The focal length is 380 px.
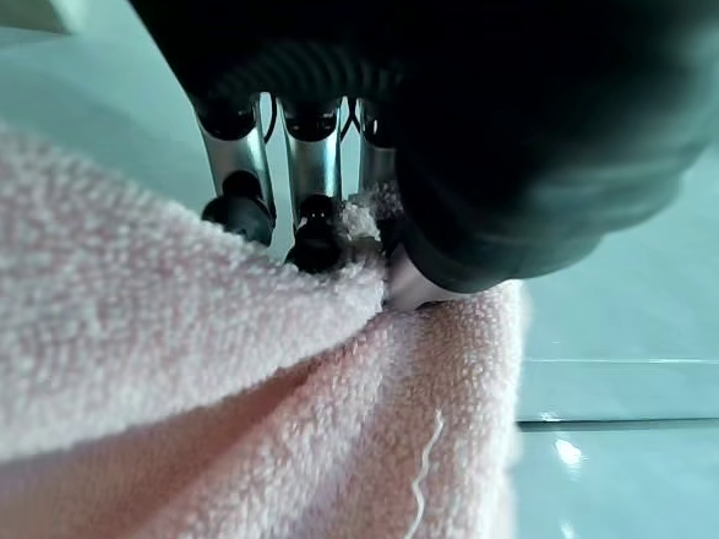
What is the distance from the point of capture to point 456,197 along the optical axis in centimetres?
7.0

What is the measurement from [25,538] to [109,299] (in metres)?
0.073

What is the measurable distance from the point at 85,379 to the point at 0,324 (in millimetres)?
19

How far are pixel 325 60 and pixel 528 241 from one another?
0.051 m

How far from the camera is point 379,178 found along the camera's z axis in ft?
0.404

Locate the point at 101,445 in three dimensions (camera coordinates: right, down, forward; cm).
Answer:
(-6.9, 4.7, 10.2)

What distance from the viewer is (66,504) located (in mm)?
101

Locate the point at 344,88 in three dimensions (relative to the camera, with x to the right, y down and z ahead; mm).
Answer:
(-3, -36, 81)

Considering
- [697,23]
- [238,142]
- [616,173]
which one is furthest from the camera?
[238,142]

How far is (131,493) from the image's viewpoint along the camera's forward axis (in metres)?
0.102

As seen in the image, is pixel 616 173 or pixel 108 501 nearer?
pixel 616 173

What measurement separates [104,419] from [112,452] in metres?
0.019

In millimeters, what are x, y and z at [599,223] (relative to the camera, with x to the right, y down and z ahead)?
(42, -8, 66)

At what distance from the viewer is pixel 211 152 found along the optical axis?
0.433 feet

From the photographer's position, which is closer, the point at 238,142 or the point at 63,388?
the point at 63,388

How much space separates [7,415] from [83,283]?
0.106 feet

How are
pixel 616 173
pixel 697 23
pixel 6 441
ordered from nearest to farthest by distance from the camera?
pixel 697 23
pixel 616 173
pixel 6 441

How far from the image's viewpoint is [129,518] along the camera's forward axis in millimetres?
100

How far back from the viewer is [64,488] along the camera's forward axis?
10.1cm

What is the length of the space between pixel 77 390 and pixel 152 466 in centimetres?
3.1

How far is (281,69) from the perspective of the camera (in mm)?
80

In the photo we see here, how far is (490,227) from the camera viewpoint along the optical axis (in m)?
0.070

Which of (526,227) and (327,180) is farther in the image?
(327,180)
